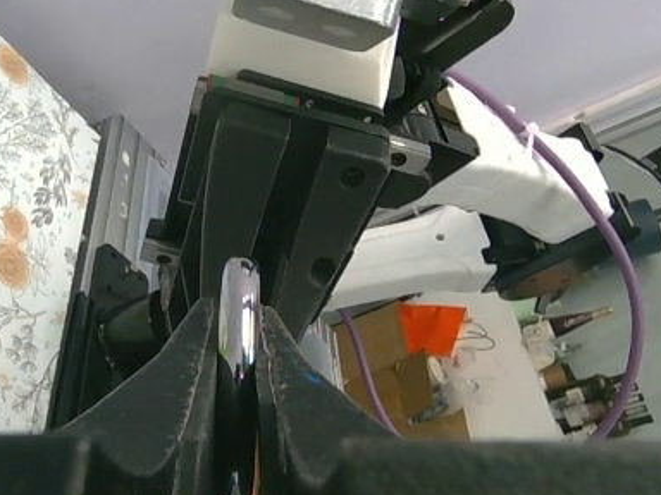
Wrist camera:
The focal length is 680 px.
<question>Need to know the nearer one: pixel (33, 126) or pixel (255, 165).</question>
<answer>pixel (255, 165)</answer>
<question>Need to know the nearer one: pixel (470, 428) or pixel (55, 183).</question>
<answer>pixel (55, 183)</answer>
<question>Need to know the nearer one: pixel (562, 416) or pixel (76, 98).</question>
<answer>pixel (76, 98)</answer>
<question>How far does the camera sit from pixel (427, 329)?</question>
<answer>96.7 inches</answer>
